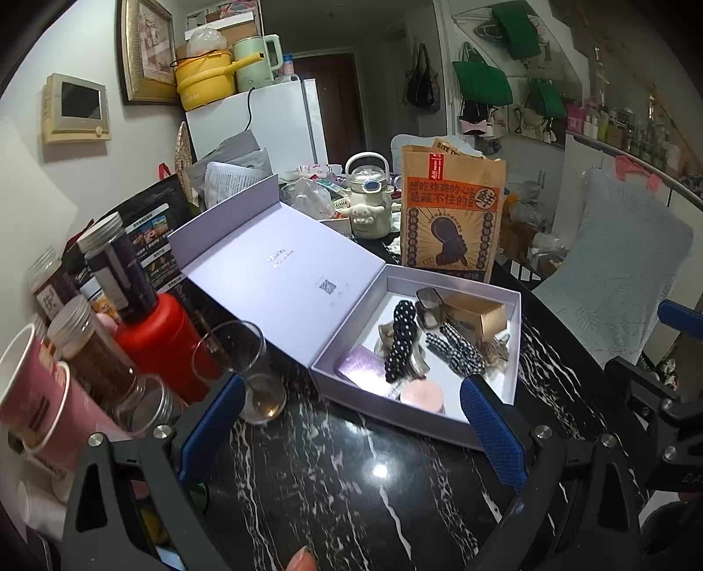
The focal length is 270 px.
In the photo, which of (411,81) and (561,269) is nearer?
(561,269)

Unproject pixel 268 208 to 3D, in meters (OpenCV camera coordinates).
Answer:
(-0.142, -0.153, 0.432)

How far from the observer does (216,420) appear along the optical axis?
3.13 inches

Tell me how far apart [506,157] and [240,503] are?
253.0cm

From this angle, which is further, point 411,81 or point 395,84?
point 395,84

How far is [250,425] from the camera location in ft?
0.974

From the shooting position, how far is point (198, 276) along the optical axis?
1.038 ft

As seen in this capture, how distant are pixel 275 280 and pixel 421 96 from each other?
7.151ft

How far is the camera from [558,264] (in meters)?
1.233

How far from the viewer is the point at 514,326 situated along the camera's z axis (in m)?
0.331

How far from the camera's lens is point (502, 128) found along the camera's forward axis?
1.584 meters

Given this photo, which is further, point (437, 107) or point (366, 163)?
point (437, 107)

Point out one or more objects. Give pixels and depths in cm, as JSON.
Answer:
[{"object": "paper bag", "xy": [452, 220], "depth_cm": 36.4}]

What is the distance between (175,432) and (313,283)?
30.2 centimetres

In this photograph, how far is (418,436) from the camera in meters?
0.267

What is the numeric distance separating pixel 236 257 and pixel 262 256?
0.037 meters

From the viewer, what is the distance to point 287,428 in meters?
0.292

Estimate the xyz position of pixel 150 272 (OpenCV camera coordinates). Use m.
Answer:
(-0.281, -0.035, 0.301)
